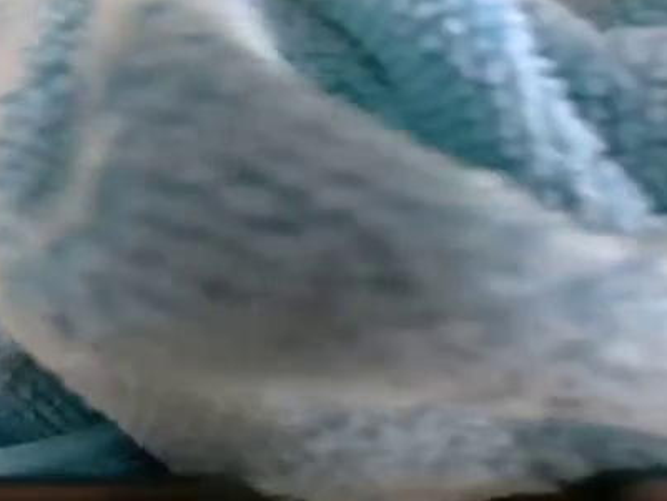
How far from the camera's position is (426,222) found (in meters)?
0.05

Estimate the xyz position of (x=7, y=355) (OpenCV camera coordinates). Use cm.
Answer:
(-4.0, 1.3, 6.3)

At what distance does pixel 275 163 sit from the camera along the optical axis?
0.05 metres

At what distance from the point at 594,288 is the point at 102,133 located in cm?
5.2

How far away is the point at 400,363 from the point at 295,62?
0.111 ft

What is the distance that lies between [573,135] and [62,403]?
0.07 meters

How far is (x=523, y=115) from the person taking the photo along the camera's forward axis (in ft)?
0.19

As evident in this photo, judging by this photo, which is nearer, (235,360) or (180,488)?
(180,488)

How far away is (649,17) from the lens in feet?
0.23

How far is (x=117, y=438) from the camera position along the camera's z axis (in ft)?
0.19

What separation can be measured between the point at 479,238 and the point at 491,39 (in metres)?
0.02

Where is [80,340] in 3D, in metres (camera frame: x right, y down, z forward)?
(-0.027, 0.010, 0.055)

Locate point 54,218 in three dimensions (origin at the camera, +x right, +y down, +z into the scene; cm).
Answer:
(-3.0, -0.3, 5.5)

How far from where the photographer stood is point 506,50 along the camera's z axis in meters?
0.06

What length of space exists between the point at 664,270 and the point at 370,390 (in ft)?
0.10

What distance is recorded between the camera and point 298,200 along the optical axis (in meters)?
0.05

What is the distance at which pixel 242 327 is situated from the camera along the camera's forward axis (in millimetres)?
56

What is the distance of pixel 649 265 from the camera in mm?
55

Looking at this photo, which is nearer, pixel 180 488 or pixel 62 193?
pixel 180 488

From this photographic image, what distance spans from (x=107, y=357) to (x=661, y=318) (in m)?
0.06
